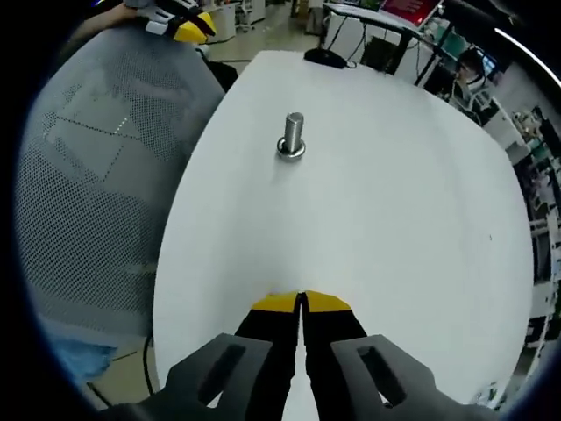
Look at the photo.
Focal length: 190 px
**How far does the camera sit from the stud? If something is missing from the image, reply NOT_FOUND.**
about 7.9 inches

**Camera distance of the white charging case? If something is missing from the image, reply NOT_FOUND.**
NOT_FOUND

